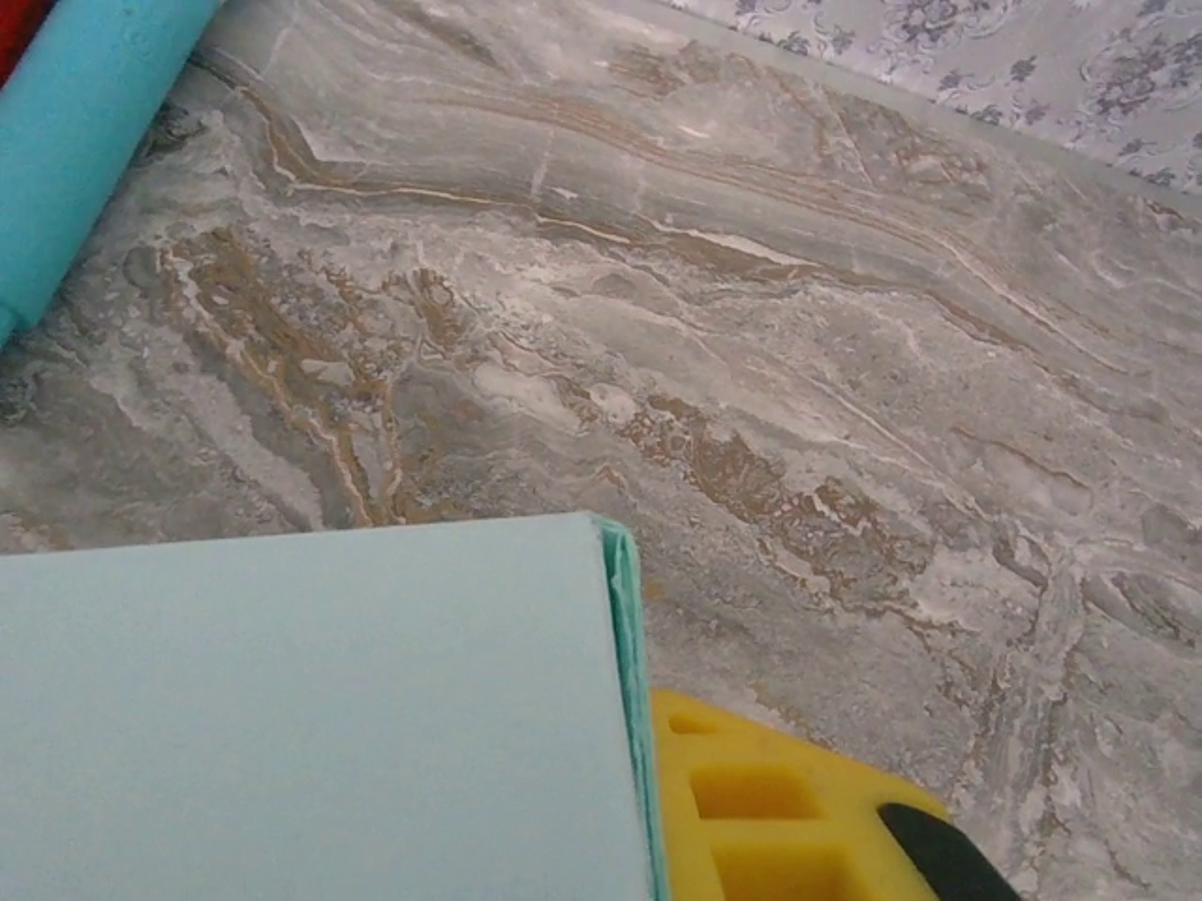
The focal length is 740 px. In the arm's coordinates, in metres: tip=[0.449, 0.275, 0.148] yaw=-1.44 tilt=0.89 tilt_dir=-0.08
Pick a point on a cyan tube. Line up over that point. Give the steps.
Cyan tube: at (85, 92)
Going straight down, the gripper lands at: (501, 756)
Gap right in the picture ≈ -0.133 m
Gap up in the picture ≈ 0.178 m
Picture right, in the arm's axes = (cos(yaw), sin(yaw)) = (cos(-1.44), sin(-1.44)) = (0.130, -0.991)
Picture up, in the arm's axes = (-sin(yaw), cos(yaw)) = (0.991, 0.130)
Move = gap right · picture right + gap up · picture up = -0.133 · (0.130, -0.991) + 0.178 · (0.991, 0.130) = (0.159, 0.155) m
New position = tip + move = (0.449, 0.275) + (0.159, 0.155) = (0.608, 0.430) m
Length of the move = √(0.159² + 0.155²) = 0.222 m
Lined up to begin with (within 0.02 m)? 0.222 ≥ 0.02, so no
